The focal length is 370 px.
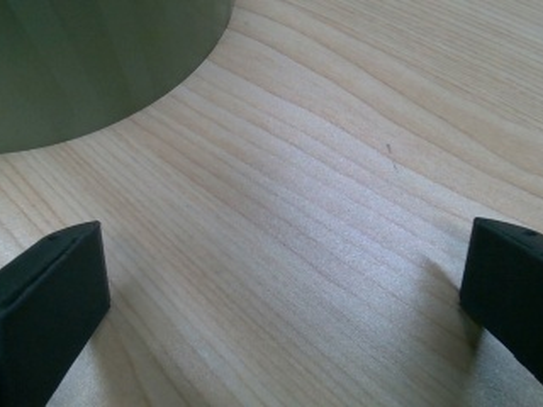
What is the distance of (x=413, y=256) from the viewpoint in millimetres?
104

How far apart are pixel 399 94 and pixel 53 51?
0.11 meters

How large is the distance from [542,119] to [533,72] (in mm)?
23

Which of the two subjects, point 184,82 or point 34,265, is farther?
point 184,82

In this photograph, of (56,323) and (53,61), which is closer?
(56,323)

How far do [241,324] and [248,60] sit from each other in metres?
0.10

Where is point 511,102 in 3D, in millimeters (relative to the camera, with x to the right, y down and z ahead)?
(83, -35, 132)

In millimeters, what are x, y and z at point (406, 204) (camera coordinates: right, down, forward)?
(40, 0, 111)

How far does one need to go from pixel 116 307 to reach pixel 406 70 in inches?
4.92

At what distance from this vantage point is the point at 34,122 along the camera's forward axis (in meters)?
0.11

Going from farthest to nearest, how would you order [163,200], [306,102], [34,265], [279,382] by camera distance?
[306,102] > [163,200] > [279,382] > [34,265]

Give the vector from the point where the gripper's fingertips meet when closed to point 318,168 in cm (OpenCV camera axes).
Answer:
(1.2, -1.7, 0.3)

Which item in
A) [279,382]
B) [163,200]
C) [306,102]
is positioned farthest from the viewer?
[306,102]

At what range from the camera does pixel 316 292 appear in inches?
3.84

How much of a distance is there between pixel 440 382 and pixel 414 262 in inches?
1.17

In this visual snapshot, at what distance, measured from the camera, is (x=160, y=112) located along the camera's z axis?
0.404 feet

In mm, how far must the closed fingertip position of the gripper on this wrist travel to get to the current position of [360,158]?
33

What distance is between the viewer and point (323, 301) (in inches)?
3.80

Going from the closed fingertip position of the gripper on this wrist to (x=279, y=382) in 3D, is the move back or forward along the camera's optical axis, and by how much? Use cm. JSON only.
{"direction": "back", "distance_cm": 2.6}

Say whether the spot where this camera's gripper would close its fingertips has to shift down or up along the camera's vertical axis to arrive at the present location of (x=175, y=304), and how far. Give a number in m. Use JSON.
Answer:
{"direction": "down", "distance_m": 0.020}

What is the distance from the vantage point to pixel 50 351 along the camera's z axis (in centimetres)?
5.8

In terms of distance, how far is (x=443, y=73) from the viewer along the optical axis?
0.14 metres

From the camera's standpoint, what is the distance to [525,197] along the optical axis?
0.11m

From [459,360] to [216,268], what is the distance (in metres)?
0.06

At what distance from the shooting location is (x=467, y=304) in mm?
96

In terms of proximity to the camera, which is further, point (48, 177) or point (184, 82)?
point (184, 82)

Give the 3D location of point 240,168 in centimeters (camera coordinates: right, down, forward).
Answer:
(-1.0, -1.1, 11.4)
